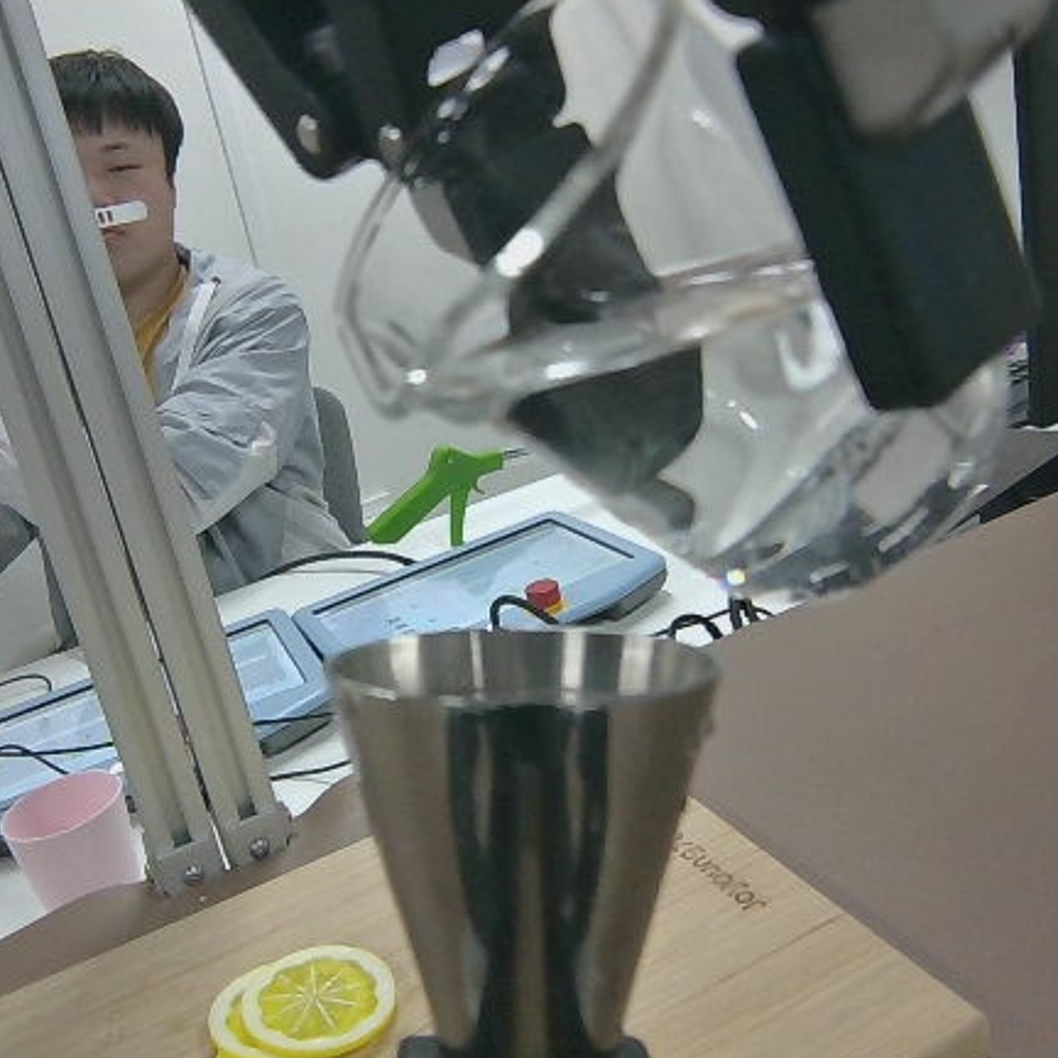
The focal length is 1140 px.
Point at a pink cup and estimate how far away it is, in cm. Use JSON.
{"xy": [72, 838], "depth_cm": 68.2}
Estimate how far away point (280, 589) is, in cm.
122.6
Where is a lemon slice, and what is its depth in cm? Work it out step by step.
Pixel: (322, 1002)
Endpoints: (243, 1028), (392, 979)
Size in the image = sqrt((392 - 243)^2 + (1028 - 979)^2) = 157 px
Real size: about 5.7 cm
Depth = focal length * real size / size in the image = 1140 * 5.7 / 157 = 41.4 cm
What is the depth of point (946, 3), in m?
0.122
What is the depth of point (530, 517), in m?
1.177
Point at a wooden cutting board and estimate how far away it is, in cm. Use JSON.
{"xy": [762, 973], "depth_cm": 39.5}
